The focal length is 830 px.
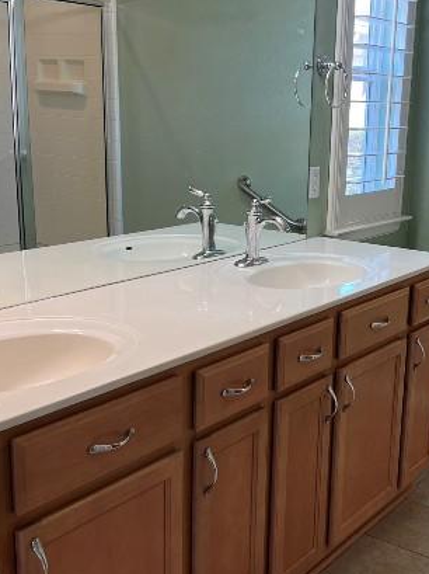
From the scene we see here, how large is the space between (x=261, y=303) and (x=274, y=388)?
0.74 feet

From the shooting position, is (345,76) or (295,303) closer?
(295,303)

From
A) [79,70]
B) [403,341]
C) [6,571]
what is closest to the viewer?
[6,571]

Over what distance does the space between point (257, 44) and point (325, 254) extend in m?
0.71

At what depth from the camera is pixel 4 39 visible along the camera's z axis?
1903 mm

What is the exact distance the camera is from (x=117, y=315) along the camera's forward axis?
1941 mm

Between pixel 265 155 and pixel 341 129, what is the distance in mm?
443

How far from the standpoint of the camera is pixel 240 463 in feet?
6.22

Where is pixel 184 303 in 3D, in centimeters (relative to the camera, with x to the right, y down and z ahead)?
(-7, 4, 207)

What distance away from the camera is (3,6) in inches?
74.0

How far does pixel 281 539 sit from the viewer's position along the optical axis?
210 cm

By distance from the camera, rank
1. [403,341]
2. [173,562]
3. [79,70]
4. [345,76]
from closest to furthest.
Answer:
[173,562], [79,70], [403,341], [345,76]

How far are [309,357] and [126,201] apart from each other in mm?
655

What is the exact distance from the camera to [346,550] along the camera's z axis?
2538 millimetres

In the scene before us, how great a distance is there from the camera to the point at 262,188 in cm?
276

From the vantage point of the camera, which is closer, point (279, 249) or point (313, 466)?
point (313, 466)

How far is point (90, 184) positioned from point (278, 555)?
1.06 meters

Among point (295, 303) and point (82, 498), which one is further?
point (295, 303)

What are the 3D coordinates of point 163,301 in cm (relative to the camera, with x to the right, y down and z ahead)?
(-13, 4, 209)

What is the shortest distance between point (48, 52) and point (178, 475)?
1.03m

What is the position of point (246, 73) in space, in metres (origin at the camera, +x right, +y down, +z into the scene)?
(0.10, -0.68, 2.62)

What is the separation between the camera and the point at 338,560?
2496 millimetres

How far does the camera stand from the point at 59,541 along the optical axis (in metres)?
1.47
